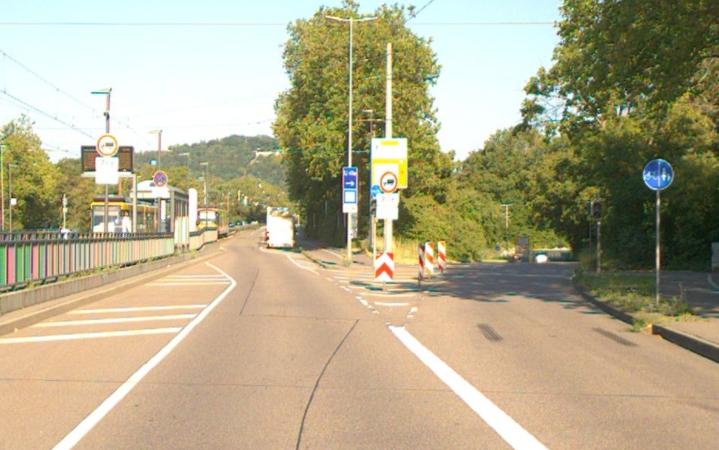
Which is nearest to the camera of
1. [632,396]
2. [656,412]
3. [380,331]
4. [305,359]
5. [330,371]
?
[656,412]

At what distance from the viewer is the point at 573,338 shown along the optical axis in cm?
2175

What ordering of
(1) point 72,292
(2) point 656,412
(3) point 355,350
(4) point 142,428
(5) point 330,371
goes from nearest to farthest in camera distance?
(4) point 142,428
(2) point 656,412
(5) point 330,371
(3) point 355,350
(1) point 72,292

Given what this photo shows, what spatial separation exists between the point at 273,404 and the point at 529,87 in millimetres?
58534

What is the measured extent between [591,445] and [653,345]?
11.1 meters

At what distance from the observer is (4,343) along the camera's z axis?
18.1m

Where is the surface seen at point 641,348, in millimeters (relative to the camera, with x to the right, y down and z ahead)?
(4182, 1750, 20142)

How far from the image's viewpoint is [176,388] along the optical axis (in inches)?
524

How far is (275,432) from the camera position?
10497 millimetres

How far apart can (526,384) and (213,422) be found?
4.86 m

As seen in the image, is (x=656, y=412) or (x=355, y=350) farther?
(x=355, y=350)

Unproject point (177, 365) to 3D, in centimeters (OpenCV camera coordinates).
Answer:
(-216, 158, 1581)

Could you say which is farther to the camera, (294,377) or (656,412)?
(294,377)

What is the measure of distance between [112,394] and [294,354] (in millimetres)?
4954

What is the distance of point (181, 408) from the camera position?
11.8 meters

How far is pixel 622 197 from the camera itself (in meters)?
65.0

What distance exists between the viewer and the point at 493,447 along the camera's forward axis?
32.9 ft

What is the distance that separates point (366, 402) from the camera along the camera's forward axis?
12731mm

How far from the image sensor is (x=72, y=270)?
2865 centimetres

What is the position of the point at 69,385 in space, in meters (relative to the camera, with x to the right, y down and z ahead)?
(-2.89, 1.53, 13.32)

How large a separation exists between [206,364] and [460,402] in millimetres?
4225

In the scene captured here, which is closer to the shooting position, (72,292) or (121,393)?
(121,393)

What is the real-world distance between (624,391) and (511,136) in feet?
194
